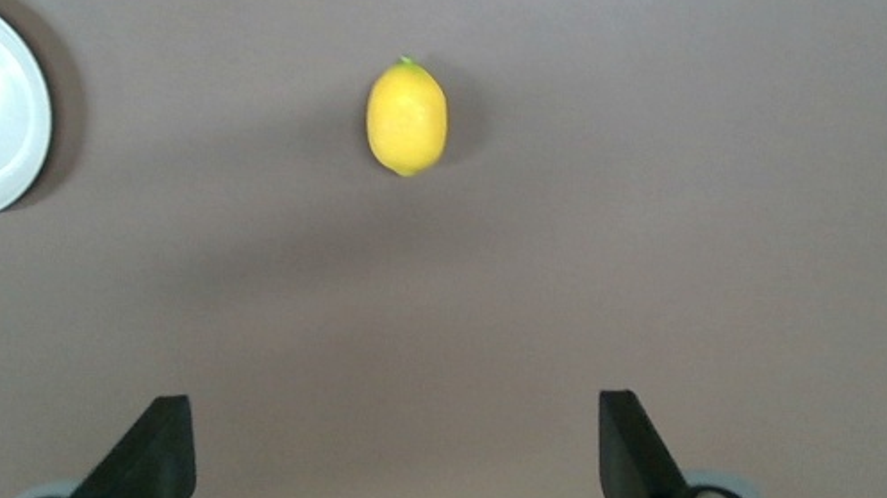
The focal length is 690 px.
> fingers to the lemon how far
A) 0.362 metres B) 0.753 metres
A) 0.362 metres
